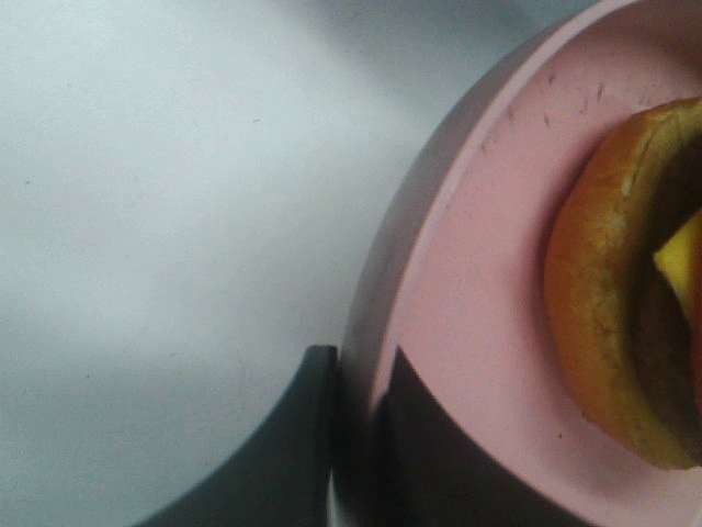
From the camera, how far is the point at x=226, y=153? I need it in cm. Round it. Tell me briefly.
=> That's 22 cm.
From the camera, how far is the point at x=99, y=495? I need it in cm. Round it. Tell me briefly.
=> That's 22 cm.
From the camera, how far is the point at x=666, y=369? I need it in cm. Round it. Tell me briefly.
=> That's 12 cm.
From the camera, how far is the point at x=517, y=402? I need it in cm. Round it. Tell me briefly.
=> That's 14 cm.
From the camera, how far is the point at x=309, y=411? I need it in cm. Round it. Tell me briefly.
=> That's 9 cm.
